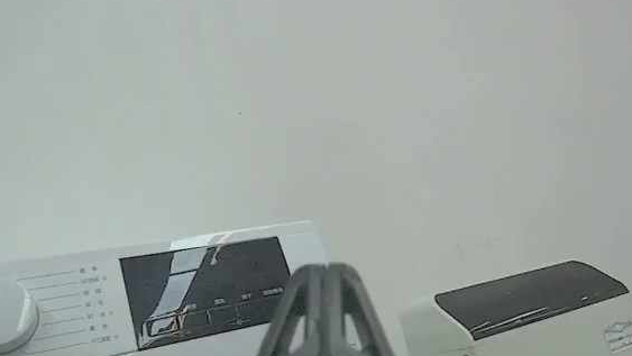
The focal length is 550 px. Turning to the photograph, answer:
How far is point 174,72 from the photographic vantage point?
89.8 cm

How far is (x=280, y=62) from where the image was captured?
0.976 m

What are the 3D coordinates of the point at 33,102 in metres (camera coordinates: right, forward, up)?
(-0.401, 0.801, 0.105)

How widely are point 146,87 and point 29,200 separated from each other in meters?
0.243

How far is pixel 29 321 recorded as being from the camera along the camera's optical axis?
41.6 cm

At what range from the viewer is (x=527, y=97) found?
1.180 metres

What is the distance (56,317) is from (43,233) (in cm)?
34.8

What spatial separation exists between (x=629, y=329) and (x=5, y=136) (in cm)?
96.3

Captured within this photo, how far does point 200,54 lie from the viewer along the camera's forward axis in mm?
925

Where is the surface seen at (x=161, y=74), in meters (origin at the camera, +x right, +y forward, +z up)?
(-0.243, 0.887, 0.158)

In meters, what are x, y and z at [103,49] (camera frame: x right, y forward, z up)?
(-0.322, 0.866, 0.191)

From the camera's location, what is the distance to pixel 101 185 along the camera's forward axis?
79.6 centimetres

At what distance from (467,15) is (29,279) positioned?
1016 millimetres

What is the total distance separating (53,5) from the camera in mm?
860

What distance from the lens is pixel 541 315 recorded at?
31.39 inches

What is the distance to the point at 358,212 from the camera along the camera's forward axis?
3.074ft

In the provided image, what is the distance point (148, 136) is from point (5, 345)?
47.7 centimetres

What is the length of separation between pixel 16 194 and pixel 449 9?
88.3 cm
